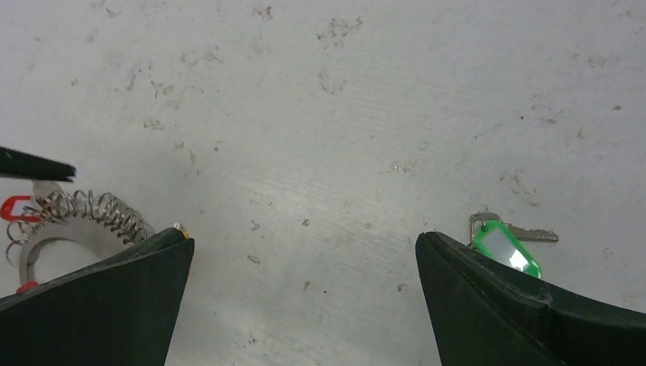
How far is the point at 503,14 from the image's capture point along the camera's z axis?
29.8cm

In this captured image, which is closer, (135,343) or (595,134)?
(135,343)

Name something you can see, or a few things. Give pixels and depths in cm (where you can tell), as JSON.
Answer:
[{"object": "ring", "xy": [82, 214]}, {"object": "loose green key", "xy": [508, 248], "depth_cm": 24.5}]

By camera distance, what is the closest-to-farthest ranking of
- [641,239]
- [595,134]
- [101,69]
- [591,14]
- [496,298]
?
[496,298] < [641,239] < [595,134] < [591,14] < [101,69]

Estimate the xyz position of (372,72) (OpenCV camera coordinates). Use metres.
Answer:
(0.038, -0.084, 0.302)

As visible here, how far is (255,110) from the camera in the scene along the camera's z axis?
0.311m

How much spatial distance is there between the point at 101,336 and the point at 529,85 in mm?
292

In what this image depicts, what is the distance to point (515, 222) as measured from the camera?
0.833 ft

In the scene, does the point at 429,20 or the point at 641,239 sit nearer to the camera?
the point at 641,239

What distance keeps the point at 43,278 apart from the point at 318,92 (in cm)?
26.3

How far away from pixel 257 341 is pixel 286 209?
9.1cm

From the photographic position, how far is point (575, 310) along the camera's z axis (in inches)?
2.79

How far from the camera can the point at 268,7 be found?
33.8cm

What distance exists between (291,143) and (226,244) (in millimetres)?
88

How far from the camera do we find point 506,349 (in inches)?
3.28

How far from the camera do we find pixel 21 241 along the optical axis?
1.031ft

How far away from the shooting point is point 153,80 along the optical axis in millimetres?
338

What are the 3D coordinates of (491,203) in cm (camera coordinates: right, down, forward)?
(11.0, 1.3, 26.0)
